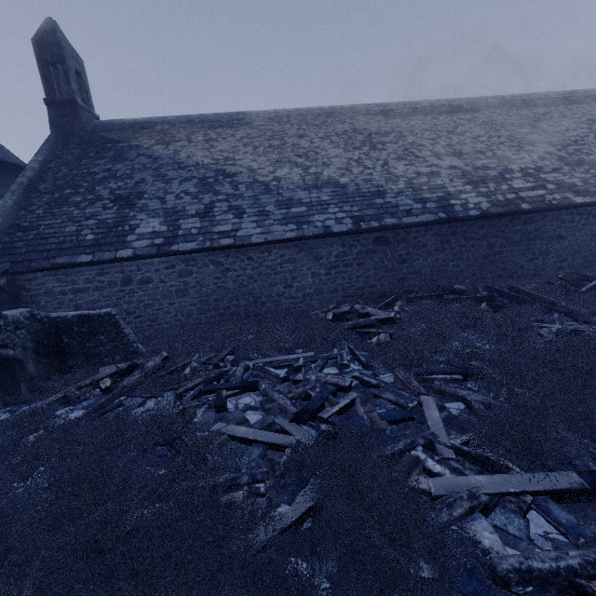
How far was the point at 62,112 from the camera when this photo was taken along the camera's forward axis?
508 inches

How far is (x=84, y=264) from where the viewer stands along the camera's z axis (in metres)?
8.88

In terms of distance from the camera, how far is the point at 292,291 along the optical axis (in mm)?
10102

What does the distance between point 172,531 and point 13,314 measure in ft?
20.3

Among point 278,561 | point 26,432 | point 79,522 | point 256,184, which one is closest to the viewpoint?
point 278,561

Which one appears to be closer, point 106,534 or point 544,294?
point 106,534

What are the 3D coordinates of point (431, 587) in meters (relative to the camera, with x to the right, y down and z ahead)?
(0.98, 2.11, 2.18)

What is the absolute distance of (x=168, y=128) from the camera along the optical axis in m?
13.7

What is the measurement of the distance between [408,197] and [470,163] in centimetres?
392

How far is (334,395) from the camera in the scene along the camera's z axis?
5.16 metres

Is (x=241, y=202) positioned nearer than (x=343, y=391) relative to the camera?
No

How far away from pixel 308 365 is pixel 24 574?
4.77 m

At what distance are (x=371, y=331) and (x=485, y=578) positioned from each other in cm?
505

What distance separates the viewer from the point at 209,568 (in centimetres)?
236

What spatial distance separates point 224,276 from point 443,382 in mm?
7067

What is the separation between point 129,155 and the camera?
12.2 metres

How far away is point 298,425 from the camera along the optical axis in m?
4.33

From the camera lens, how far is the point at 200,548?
247cm

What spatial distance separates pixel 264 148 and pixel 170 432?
11.7 metres

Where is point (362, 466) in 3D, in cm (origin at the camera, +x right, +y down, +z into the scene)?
(69, 180, 318)

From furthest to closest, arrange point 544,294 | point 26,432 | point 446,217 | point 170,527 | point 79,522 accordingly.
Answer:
point 446,217 > point 544,294 > point 26,432 > point 79,522 > point 170,527

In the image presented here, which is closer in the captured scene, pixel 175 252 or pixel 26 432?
pixel 26 432

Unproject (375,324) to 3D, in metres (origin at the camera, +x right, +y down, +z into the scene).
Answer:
(1.94, 0.66, 7.45)
